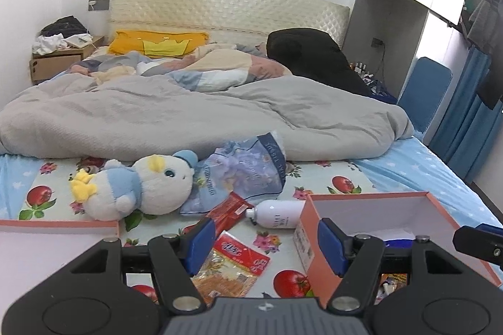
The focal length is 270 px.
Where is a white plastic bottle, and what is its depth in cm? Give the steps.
Position in the image: (277, 217)
Edges: (275, 200), (275, 228)
Size in pixels = 228 − 200 = 28 px
Actual size ≈ 5.8 cm
Depth = focal length × actual size / size in pixels = 270 × 5.8 / 28 = 55.9 cm
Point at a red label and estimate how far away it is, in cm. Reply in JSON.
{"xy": [238, 251], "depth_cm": 48.2}
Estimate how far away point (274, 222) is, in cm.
52.4
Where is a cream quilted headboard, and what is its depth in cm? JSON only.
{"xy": [228, 12], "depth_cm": 168.8}
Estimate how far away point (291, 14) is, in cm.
180.5
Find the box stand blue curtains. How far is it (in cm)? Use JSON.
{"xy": [466, 115], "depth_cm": 201.7}
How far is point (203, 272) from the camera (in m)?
0.429
